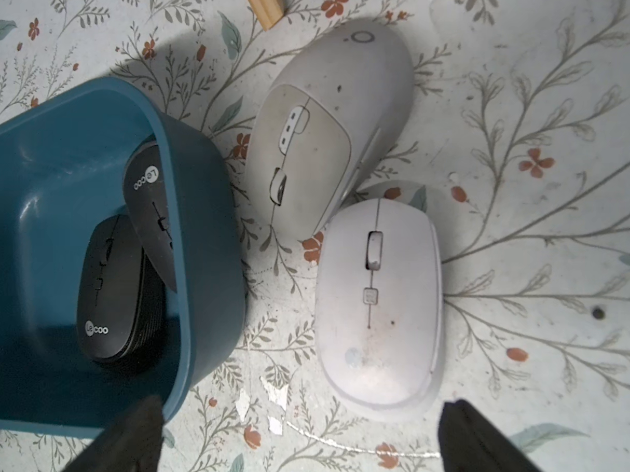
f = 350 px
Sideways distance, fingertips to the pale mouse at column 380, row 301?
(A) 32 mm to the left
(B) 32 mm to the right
B
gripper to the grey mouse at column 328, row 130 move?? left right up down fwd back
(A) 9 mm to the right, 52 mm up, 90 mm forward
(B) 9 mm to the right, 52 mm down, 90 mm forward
A
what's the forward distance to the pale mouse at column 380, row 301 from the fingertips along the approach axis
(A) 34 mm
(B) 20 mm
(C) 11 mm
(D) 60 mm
D
